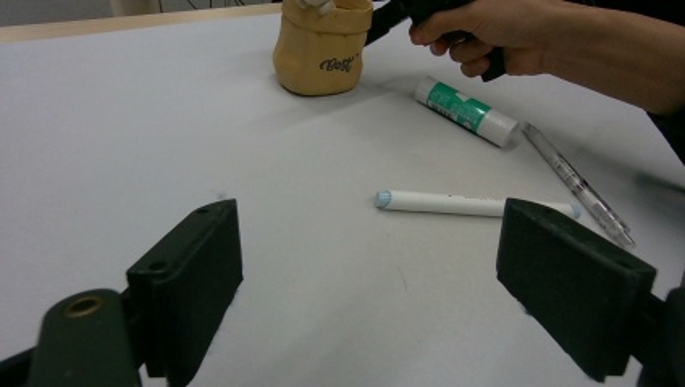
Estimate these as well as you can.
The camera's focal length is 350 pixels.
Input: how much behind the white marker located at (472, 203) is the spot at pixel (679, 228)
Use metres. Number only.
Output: 0.038
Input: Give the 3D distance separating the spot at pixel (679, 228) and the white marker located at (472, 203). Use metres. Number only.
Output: 0.180
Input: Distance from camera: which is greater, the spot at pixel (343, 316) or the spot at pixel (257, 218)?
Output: spot at pixel (257, 218)
